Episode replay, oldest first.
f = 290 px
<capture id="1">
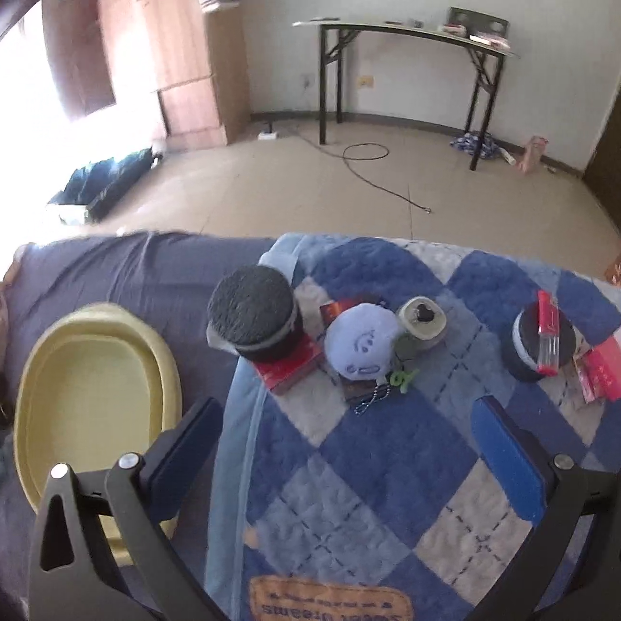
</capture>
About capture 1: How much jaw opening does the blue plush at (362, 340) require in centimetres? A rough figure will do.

I'd put it at 5 centimeters.

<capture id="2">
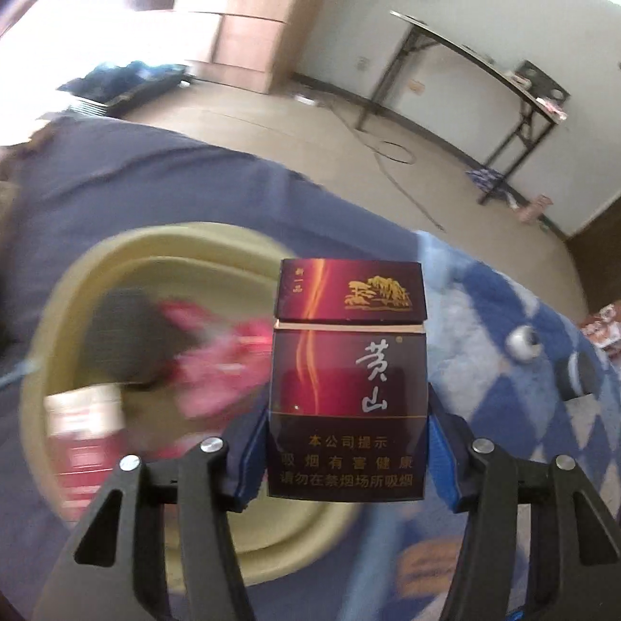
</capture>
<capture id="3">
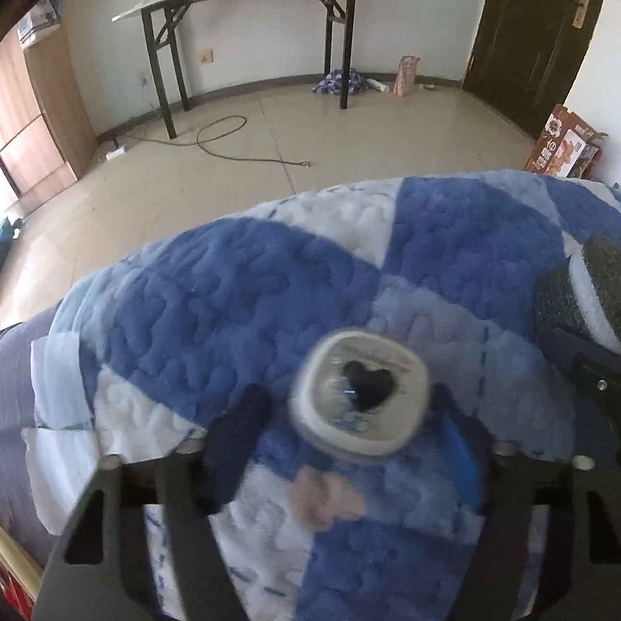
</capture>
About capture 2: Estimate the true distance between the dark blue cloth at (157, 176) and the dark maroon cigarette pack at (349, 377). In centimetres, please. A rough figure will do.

I'd say 32 centimeters.

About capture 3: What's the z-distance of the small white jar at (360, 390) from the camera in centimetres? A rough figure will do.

It's about 9 centimeters away.

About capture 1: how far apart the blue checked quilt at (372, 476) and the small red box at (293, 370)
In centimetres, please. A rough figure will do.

That's roughly 11 centimeters.

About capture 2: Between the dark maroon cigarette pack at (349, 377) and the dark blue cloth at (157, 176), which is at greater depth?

Probably the dark blue cloth.

